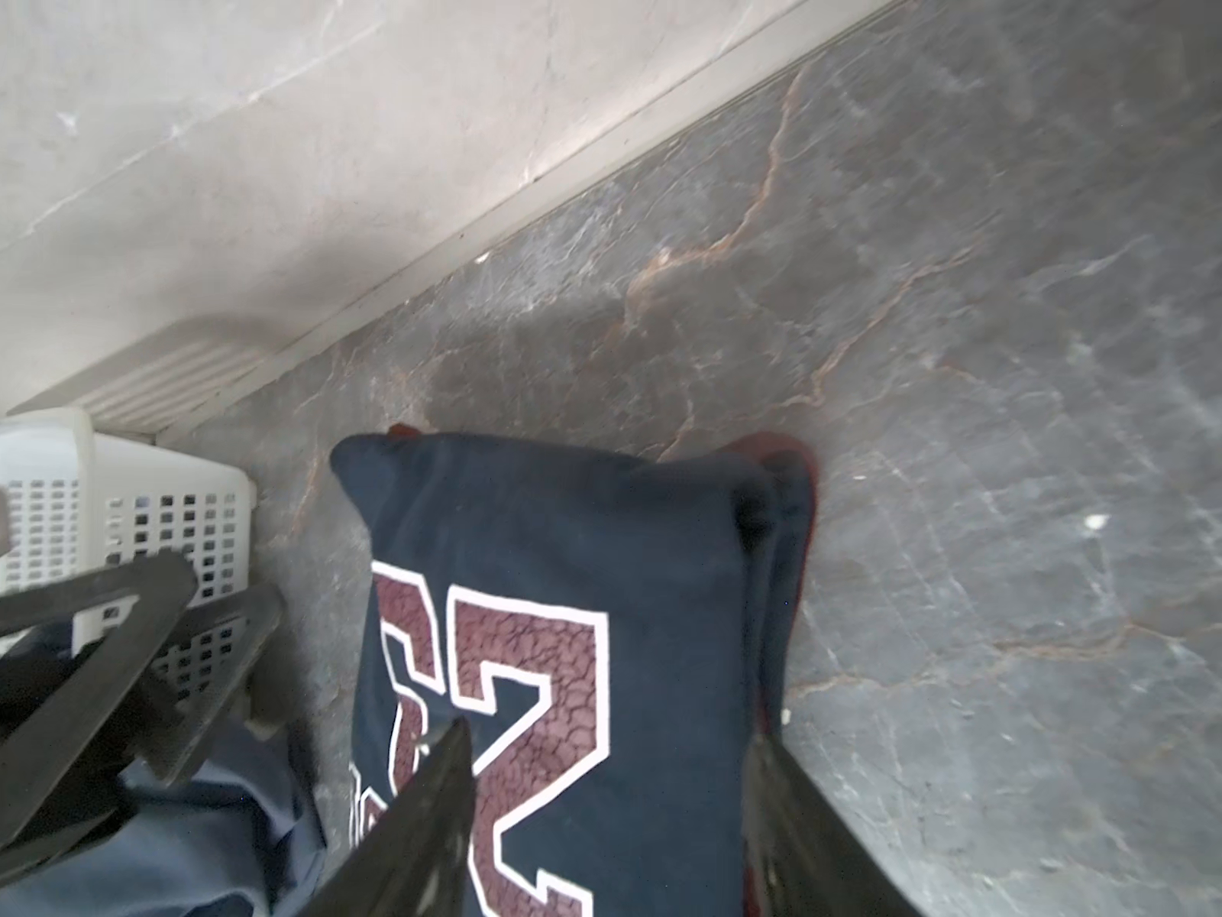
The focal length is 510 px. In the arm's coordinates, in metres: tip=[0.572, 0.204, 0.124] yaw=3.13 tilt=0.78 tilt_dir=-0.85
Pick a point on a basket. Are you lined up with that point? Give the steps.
Basket: at (171, 509)
Where the gripper would land if it went straight down: (773, 629)
Gap right in the picture ≈ -0.379 m
Gap up in the picture ≈ 0.042 m
Picture right, in the arm's axes = (cos(yaw), sin(yaw)) = (cos(3.13), sin(3.13)) = (-1.000, 0.012)
Picture up, in the arm's axes = (-sin(yaw), cos(yaw)) = (-0.012, -1.000)
Move = gap right × picture right + gap up × picture up = -0.379 × (-1.000, 0.012) + 0.042 × (-0.012, -1.000) = (0.378, -0.047) m
New position = tip + move = (0.572, 0.204) + (0.378, -0.047) = (0.950, 0.157) m
Distance to move = √(0.378² + (-0.047)²) = 0.381 m
Lined up (within 0.02 m)? 0.381 ≥ 0.02, so no
